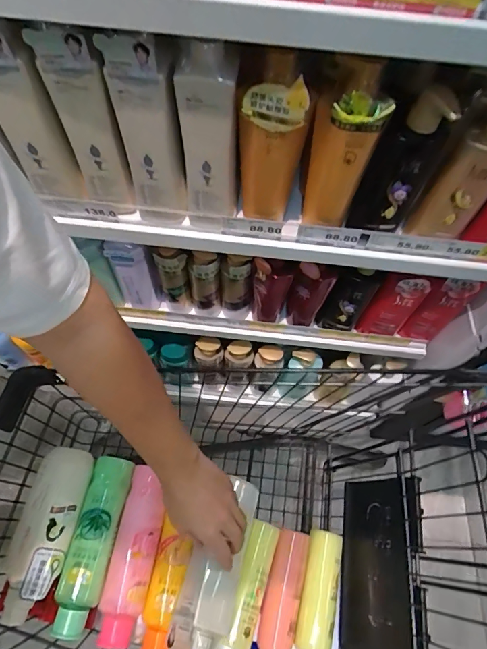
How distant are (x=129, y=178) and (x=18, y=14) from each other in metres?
0.199

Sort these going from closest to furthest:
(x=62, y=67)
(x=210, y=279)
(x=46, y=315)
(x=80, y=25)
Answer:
(x=46, y=315) < (x=80, y=25) < (x=62, y=67) < (x=210, y=279)

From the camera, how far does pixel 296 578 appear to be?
579mm

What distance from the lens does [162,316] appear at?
87.0 cm

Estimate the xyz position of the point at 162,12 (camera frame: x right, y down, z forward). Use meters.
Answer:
(-0.073, -0.281, 0.351)

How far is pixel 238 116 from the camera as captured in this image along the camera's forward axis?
458mm

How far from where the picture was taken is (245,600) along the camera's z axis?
53.7 centimetres

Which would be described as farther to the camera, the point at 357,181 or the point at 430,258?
the point at 430,258

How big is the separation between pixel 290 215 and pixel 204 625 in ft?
1.961

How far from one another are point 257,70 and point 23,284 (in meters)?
0.358

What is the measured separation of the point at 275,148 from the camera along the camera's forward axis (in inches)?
18.51

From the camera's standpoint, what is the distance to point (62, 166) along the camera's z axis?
1.766 feet

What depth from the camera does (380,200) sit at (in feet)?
1.741

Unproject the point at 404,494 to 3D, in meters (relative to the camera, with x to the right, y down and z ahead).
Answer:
(0.222, 0.234, 0.539)

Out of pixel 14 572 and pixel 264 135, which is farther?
pixel 14 572

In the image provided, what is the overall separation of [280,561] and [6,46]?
2.425 feet

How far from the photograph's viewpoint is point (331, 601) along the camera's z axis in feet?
1.850

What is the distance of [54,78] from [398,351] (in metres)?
0.775

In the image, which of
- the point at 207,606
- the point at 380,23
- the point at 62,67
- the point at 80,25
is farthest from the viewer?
the point at 207,606

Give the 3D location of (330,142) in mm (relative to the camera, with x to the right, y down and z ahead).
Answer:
(104, -219, 469)

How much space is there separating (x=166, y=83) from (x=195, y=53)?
0.139 feet

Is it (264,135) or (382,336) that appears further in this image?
(382,336)

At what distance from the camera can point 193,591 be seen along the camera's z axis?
515 millimetres
